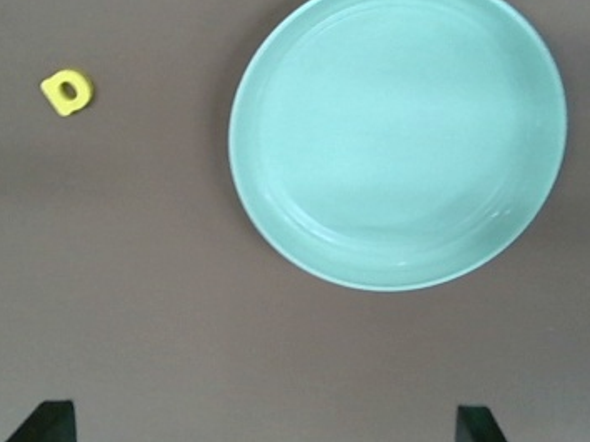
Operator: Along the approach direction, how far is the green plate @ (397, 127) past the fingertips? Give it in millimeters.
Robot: 242 mm
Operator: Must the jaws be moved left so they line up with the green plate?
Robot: no
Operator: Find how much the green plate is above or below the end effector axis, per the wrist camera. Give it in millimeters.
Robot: up 67 mm
